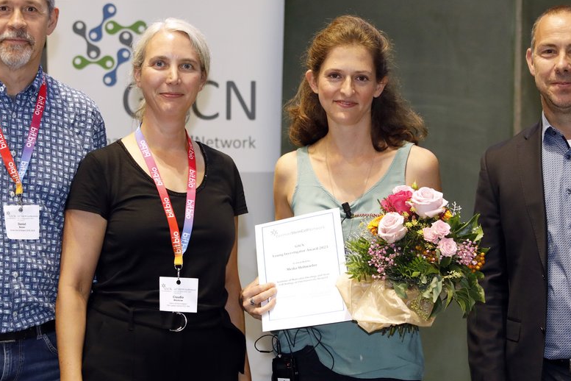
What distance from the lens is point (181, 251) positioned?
242 centimetres

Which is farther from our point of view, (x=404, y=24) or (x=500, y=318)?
(x=404, y=24)

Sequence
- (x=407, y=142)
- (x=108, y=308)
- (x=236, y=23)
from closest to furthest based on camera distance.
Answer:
(x=108, y=308) < (x=407, y=142) < (x=236, y=23)

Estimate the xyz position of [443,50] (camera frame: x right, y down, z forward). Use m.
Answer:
(0.95, -0.85, 5.03)

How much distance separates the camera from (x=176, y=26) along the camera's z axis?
8.58 ft

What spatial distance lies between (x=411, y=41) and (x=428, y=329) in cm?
175

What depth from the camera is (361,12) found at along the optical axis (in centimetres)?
517

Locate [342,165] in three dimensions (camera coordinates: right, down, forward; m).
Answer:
(0.19, -0.08, 2.76)

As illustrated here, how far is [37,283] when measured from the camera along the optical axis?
2.48 metres

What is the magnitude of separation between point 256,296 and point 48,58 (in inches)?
96.3

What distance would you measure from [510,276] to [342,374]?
0.64 metres

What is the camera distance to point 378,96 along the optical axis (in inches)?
113

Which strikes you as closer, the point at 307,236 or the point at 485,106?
the point at 307,236

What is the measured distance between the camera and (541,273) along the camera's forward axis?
2.61 m

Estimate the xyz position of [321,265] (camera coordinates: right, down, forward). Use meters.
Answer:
(0.11, 0.23, 2.53)

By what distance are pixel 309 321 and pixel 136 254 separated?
55 cm

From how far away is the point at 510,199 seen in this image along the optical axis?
270 cm

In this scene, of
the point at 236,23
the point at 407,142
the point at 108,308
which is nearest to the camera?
the point at 108,308

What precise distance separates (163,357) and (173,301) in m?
0.16

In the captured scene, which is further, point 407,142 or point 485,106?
point 485,106

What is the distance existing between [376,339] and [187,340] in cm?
58

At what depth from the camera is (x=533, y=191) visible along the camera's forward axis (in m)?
2.66

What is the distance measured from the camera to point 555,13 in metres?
2.73
